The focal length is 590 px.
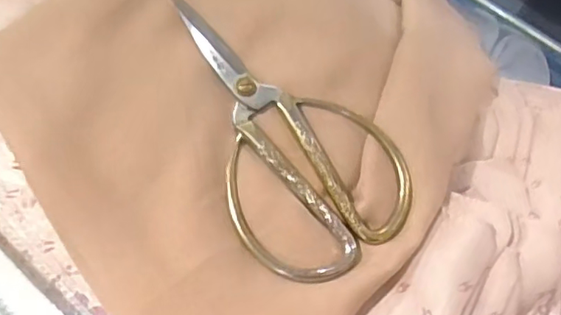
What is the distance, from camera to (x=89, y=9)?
30.3 cm

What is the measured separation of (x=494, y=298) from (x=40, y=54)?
9.70 inches

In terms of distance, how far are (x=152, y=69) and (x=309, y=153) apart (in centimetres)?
8.8

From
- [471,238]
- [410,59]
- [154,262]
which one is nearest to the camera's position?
[154,262]

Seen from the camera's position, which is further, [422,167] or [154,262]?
[422,167]

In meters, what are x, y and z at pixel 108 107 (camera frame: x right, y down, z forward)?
(-0.082, -0.024, 0.280)

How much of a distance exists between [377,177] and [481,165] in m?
0.084

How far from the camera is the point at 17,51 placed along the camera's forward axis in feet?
0.965

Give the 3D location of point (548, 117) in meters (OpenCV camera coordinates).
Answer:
(0.162, -0.024, 0.355)

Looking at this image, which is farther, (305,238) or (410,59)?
(410,59)

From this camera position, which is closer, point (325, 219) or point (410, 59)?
point (325, 219)

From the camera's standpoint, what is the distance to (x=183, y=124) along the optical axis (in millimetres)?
281

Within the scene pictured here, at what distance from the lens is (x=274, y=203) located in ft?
0.908

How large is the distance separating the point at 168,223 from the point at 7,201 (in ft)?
0.277

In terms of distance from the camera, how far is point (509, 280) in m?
0.272

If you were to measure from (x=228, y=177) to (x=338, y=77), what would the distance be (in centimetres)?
7.6

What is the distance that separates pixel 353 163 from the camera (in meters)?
0.290

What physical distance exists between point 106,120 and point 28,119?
3.5 centimetres

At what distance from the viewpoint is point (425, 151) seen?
0.294m

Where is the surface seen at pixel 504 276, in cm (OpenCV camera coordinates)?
(10.3, 5.5, 27.1)

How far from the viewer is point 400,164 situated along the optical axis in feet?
0.949

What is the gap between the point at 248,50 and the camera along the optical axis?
29.7 cm

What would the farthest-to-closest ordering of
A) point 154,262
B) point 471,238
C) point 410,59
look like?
1. point 410,59
2. point 471,238
3. point 154,262
